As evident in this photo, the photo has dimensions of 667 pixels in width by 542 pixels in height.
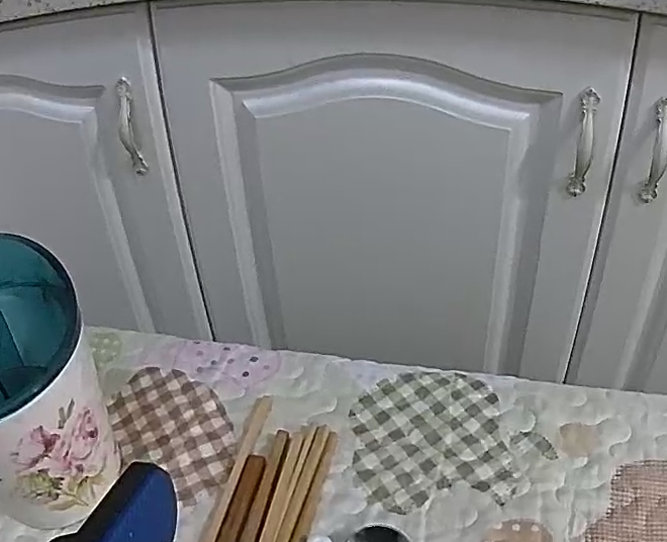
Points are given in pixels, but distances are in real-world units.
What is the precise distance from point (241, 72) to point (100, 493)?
38.7 centimetres

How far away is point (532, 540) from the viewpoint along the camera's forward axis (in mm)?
309

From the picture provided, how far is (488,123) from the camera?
540mm

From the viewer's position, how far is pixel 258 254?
689 mm

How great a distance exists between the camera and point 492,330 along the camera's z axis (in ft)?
2.247

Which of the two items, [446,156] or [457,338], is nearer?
[446,156]

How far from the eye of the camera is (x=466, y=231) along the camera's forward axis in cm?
61.4

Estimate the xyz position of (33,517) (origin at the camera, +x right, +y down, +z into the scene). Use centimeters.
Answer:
(-18.6, 14.4, 32.5)

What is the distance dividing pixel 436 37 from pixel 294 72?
133 millimetres

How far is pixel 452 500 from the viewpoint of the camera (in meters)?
0.338

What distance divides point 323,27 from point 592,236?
0.329m

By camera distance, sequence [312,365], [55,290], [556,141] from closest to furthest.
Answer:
1. [55,290]
2. [312,365]
3. [556,141]

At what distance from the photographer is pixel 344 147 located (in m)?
0.586

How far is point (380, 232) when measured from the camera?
0.636 metres

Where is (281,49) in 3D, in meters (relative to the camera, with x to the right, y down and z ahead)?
(-0.051, -0.199, 0.538)

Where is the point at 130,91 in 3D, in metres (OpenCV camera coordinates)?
(-0.209, -0.181, 0.592)

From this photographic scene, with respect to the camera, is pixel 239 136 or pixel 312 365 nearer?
pixel 312 365

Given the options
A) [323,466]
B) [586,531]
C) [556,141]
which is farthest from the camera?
[556,141]

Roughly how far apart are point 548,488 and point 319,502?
0.135 m

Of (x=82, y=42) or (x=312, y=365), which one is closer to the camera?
(x=312, y=365)

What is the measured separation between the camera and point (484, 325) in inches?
26.87

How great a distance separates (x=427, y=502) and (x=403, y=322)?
0.374 m

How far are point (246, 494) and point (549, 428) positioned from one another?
0.192 metres
